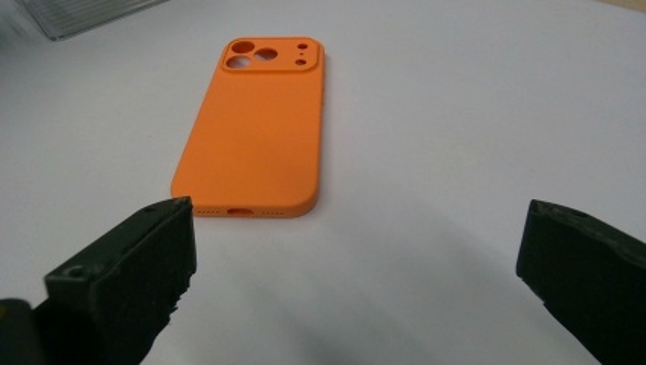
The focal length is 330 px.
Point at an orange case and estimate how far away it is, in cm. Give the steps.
Pixel: (253, 133)
Endpoints: (194, 123), (320, 130)
Size in pixels = sqrt((320 - 194)^2 + (130 - 123)^2) = 126 px
Actual size ≈ 7.5 cm
Depth = focal length * actual size / size in pixels = 330 * 7.5 / 126 = 19.6 cm
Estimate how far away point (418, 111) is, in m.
0.214
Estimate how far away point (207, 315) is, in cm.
13.9
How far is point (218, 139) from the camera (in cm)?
18.6
